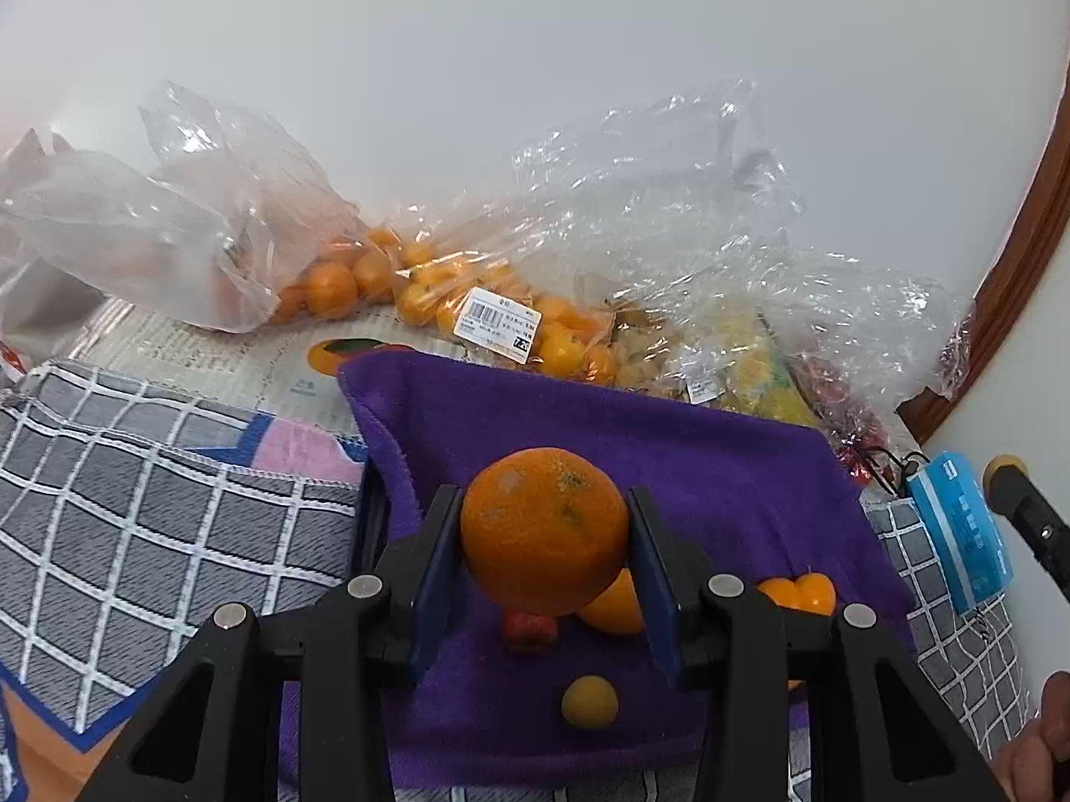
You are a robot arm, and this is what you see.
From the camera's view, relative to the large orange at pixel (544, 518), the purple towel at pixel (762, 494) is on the right.
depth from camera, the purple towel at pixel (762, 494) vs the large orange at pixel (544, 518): farther
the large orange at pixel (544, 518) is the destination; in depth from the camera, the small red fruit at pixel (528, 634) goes closer
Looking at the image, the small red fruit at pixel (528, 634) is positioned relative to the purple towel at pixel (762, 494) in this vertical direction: down.
